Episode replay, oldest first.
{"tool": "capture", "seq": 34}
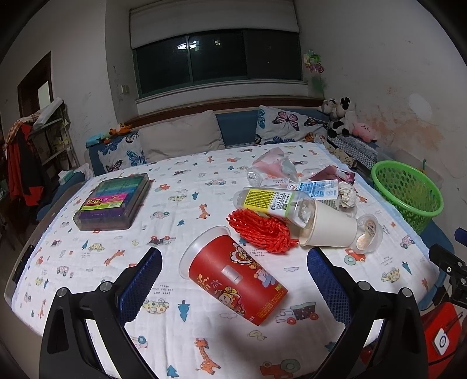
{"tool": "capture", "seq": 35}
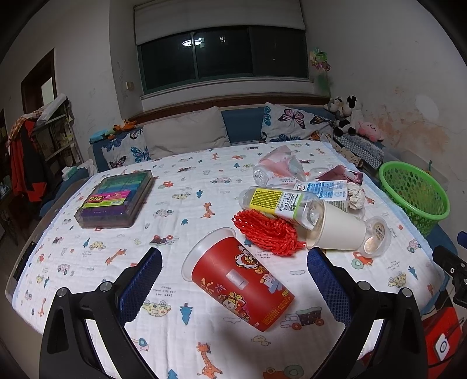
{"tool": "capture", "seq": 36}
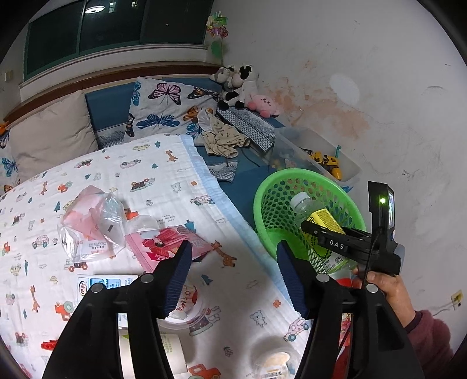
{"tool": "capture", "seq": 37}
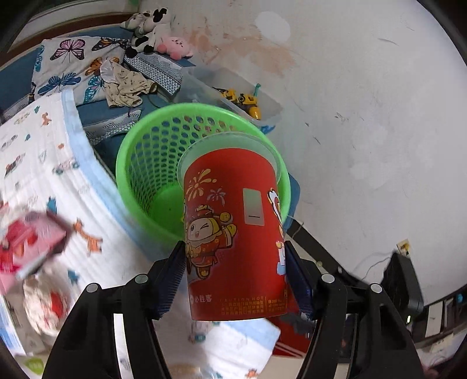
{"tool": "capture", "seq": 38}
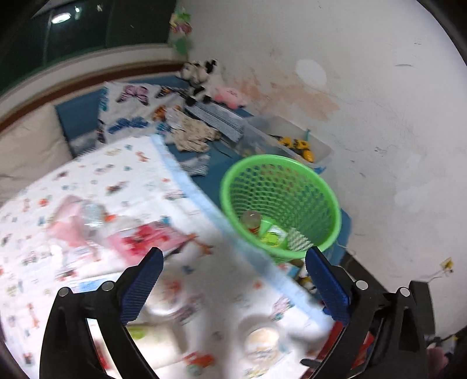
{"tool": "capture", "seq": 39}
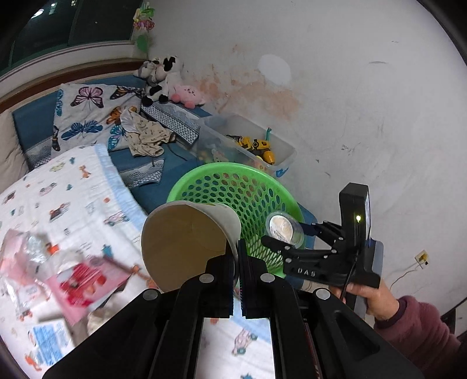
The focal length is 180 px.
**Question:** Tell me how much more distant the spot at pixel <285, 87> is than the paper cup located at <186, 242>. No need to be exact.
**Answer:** 58 centimetres

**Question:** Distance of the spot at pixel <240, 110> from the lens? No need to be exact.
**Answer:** 94 centimetres

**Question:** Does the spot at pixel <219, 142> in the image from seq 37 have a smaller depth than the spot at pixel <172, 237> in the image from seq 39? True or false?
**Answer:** True

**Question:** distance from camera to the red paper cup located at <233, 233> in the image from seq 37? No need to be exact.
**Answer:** 9 centimetres

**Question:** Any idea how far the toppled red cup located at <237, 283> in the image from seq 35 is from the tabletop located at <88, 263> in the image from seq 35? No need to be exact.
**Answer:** 32 centimetres

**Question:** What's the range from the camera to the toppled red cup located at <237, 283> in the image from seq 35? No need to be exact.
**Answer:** 17 centimetres

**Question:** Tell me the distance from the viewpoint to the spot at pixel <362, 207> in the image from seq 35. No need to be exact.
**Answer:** 32 centimetres

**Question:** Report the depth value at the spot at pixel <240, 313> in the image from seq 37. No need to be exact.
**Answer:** 8 centimetres

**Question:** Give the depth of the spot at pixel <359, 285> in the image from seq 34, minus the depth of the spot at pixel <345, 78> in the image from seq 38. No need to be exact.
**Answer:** -54 centimetres

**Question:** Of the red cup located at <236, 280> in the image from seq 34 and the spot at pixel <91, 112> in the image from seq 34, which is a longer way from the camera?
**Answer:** The spot at pixel <91, 112> in the image from seq 34

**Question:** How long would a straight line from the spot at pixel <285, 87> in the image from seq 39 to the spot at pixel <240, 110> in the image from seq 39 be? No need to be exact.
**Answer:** 30 centimetres

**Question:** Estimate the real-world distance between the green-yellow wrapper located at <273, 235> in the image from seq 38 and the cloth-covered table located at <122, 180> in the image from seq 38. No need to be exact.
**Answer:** 44 centimetres

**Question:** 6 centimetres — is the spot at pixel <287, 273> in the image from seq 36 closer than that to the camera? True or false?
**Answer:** False

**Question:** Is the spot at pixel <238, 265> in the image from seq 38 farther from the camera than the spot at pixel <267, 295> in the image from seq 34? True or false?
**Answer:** True

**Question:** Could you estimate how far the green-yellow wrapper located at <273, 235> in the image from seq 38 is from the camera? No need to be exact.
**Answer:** 53 centimetres

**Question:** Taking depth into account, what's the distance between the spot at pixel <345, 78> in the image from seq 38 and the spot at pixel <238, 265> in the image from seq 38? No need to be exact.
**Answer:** 94 centimetres

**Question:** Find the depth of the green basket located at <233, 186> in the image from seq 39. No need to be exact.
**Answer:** 44 centimetres

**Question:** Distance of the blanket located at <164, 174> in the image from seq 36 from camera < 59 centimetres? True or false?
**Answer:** True

